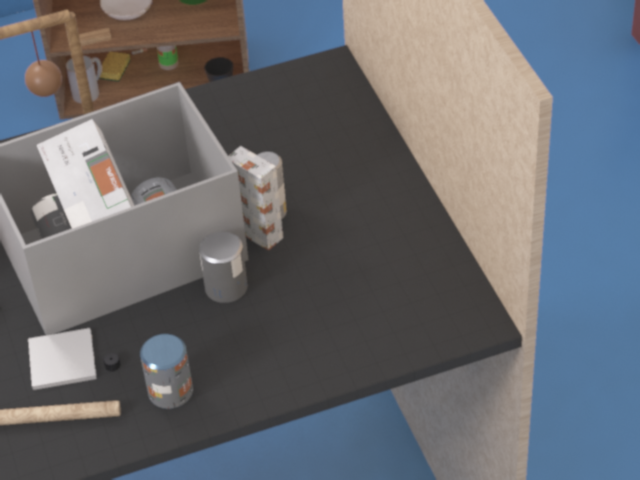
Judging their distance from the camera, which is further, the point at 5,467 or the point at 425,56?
the point at 425,56

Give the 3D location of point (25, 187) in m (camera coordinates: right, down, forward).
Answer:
(-0.525, -0.094, 2.894)

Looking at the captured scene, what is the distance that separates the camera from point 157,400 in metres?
2.658

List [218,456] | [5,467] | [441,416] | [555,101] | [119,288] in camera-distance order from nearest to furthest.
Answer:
[5,467] → [119,288] → [441,416] → [218,456] → [555,101]

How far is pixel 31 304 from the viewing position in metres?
2.846

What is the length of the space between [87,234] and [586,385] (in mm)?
1546

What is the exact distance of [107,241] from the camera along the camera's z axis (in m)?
2.707

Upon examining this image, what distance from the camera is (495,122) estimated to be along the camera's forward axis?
100.68 inches

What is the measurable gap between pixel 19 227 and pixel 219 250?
16.63 inches

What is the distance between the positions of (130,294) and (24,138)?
0.328 m

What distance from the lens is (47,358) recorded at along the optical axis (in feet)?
9.011

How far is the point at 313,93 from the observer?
319.4 cm

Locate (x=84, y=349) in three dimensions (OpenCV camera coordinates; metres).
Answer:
(-0.400, 0.186, 2.756)

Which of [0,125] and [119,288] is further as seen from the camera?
[0,125]

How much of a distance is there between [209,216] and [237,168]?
0.101m

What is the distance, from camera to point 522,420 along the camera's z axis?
9.499 feet

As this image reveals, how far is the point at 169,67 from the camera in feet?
15.206
